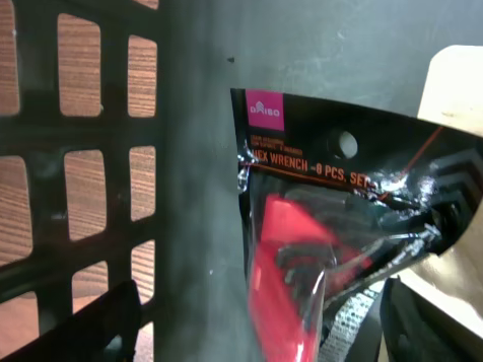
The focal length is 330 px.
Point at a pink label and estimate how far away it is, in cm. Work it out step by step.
Location: (265, 106)
Endpoints: (264, 91), (264, 127)
Span in pixels = 127 - 91 = 36 px
Physical span ≈ 1.1 cm
Distance = focal length × physical span / span in pixels = 330 × 1.1 / 36 = 10.1 cm
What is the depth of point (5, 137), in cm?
7.5
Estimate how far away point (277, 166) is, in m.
0.11
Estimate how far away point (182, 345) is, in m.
0.15
